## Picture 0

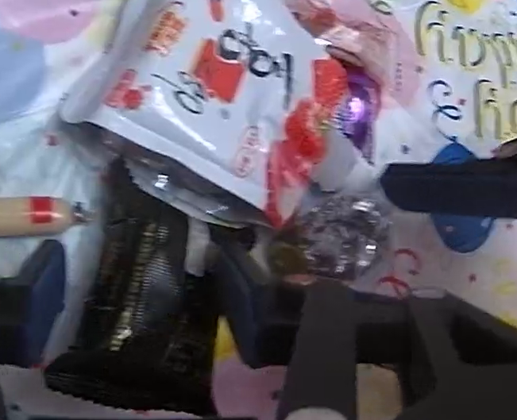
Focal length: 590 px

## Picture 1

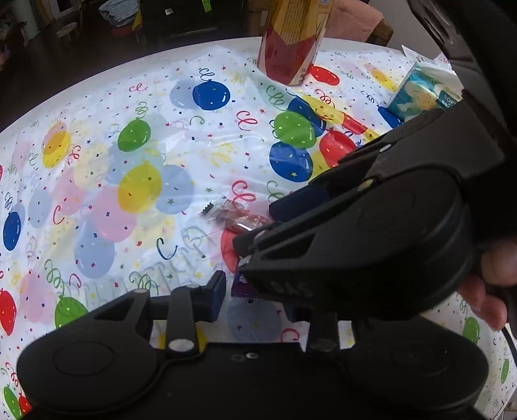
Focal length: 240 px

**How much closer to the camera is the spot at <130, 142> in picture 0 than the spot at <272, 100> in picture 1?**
7.9 centimetres.

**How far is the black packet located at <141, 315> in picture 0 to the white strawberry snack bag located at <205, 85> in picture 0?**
About 7.1 centimetres.

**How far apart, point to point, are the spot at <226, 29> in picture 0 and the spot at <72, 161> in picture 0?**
About 6.7 centimetres.

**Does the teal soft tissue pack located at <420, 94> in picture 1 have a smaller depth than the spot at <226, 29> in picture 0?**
No.

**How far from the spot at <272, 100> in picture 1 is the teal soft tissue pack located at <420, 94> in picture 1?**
About 19.4 centimetres.

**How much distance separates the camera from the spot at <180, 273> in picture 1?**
About 17.4 centimetres.

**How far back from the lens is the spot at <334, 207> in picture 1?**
About 8.5 centimetres.

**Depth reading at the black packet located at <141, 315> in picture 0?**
About 15.4 centimetres.

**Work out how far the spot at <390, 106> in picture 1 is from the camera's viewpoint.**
About 26.6 centimetres.

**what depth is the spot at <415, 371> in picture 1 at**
About 4.0 centimetres.

